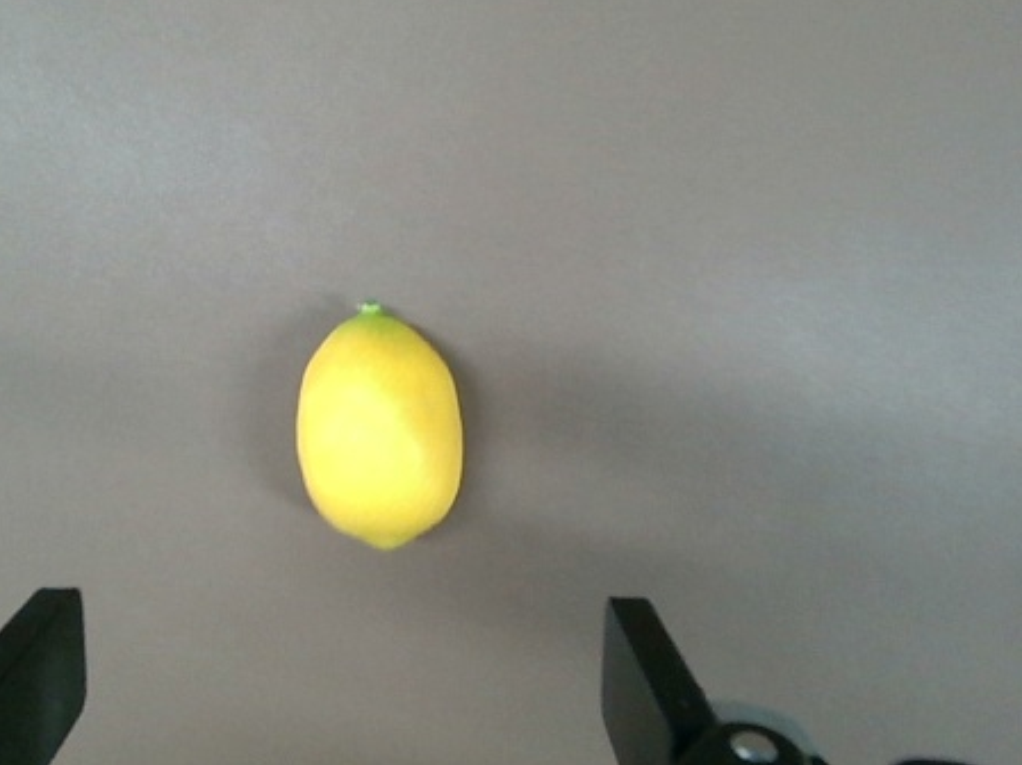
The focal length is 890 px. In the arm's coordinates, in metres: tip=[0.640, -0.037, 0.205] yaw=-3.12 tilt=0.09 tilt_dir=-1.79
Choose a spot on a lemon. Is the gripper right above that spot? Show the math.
Lemon: at (381, 433)
Spot straight below the gripper: (364, 481)
Error right in the picture ≈ 0.006 m
Error up in the picture ≈ 0.017 m
Picture right, in the arm's axes = (cos(yaw), sin(yaw)) = (cos(-3.12), sin(-3.12)) = (-1.000, -0.022)
Picture up, in the arm's axes = (-sin(yaw), cos(yaw)) = (0.022, -1.000)
Move = error right × picture right + error up × picture up = 0.006 × (-1.000, -0.022) + 0.017 × (0.022, -1.000) = (-0.006, -0.017) m
Target = tip + move = (0.640, -0.037) + (-0.006, -0.017) = (0.634, -0.054) m
Length of the move = √((-0.006)² + (-0.017)²) = 0.018 m
Lined up (within 0.02 m)? 0.018 < 0.02, so yes
